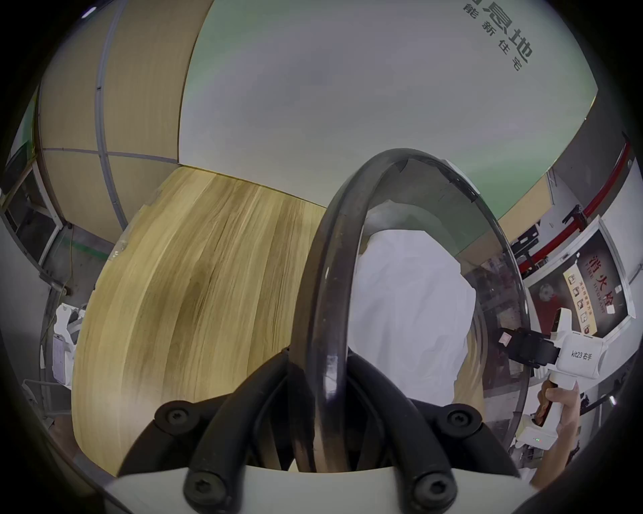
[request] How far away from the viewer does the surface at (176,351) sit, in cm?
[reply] The camera is 23.4 centimeters from the surface at (176,351).
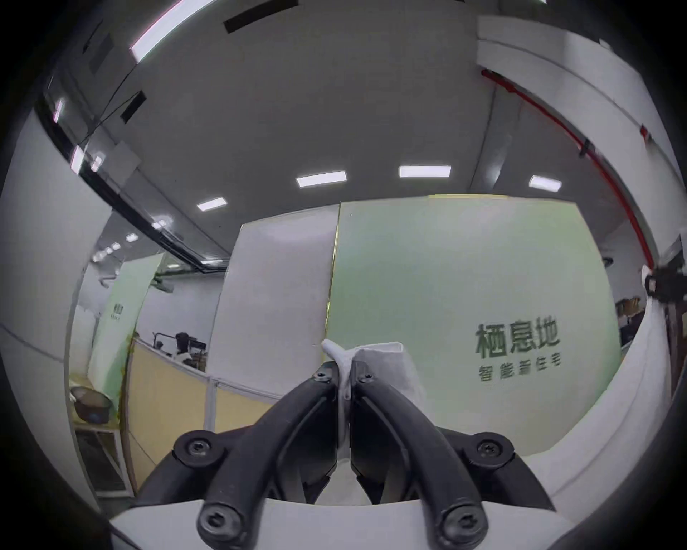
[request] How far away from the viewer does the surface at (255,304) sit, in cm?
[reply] The camera is 68.9 centimeters from the surface at (255,304).
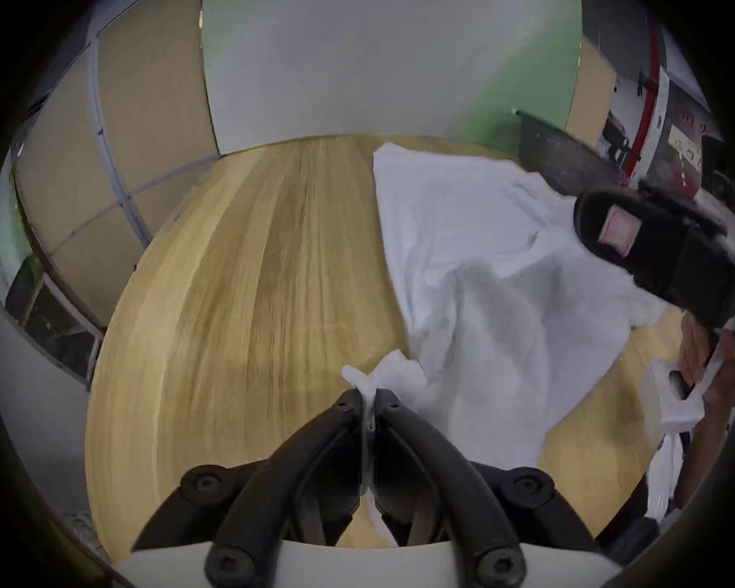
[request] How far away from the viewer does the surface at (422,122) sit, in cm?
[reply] The camera is 46.6 centimeters from the surface at (422,122).
